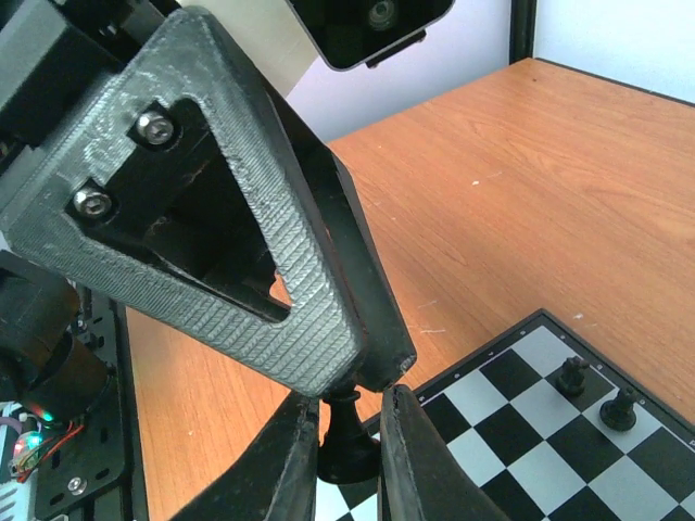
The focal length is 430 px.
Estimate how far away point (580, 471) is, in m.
0.25
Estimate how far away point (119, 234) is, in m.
0.10
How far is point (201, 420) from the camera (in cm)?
34.8
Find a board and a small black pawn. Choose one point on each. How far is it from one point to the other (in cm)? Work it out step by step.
Board: pixel (536, 447), depth ~ 26.6 cm
Small black pawn: pixel (619, 415), depth ~ 26.0 cm
Difference across the image ~ 5.4 cm
Depth difference = 26.6 - 26.0 = 0.6 cm
Distance = sqrt(difference across the image**2 + depth difference**2) = sqrt(5.4**2 + 0.6**2) = 5.4 cm
